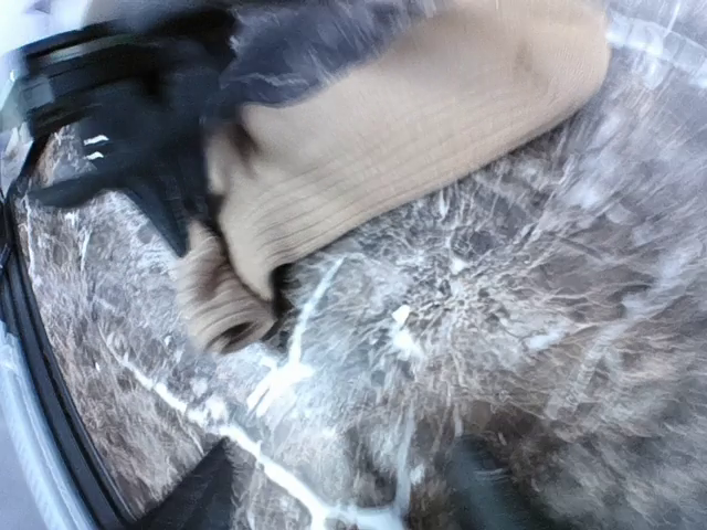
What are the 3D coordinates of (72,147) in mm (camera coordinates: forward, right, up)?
(292, -264, 115)

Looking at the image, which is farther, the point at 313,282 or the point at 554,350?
the point at 313,282

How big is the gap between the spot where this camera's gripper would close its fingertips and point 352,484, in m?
0.03

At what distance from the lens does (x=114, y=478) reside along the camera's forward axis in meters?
0.17

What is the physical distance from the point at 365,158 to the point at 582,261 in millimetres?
87

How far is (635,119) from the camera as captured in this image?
106 millimetres

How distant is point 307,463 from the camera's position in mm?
126

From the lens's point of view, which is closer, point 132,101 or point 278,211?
point 132,101

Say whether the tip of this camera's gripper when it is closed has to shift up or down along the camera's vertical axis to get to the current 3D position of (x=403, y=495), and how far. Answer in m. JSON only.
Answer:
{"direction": "down", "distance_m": 0.025}

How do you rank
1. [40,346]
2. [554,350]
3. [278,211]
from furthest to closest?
1. [40,346]
2. [278,211]
3. [554,350]

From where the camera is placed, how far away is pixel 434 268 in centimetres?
12.6

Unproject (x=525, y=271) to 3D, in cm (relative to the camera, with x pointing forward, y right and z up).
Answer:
(11.3, 5.9, -0.2)

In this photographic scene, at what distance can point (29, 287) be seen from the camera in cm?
26.5

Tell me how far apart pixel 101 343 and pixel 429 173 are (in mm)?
204

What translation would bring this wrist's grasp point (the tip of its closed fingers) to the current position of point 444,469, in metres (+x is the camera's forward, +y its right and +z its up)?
(0.013, 0.032, -0.014)

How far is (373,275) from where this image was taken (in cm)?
13.4

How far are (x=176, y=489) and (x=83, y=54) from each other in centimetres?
13.9

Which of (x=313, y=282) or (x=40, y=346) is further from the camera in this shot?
(x=40, y=346)

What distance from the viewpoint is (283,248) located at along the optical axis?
147mm

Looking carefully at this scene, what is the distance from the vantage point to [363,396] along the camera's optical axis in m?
0.12

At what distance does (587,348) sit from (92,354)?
253mm

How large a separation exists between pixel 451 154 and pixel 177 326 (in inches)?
5.61

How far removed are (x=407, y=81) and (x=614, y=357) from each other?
12.5 centimetres

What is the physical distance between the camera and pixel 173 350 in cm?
16.5

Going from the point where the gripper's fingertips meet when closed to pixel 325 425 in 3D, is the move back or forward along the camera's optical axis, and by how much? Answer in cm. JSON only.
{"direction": "forward", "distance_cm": 3.3}

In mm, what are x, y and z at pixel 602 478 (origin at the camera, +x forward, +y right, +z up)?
(85, 80, -66)

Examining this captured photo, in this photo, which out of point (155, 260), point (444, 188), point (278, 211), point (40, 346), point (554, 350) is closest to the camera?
point (554, 350)
